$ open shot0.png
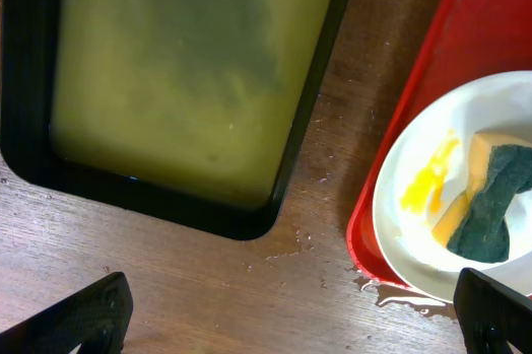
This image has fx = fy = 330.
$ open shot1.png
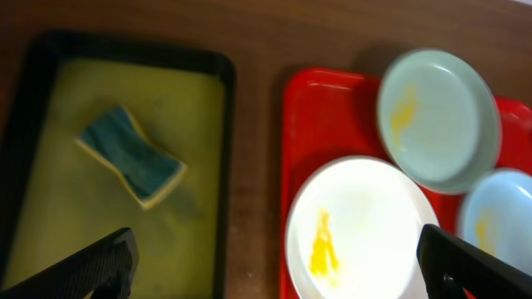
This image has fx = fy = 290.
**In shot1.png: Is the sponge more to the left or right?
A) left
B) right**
A

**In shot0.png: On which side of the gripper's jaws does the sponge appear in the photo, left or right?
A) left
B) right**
B

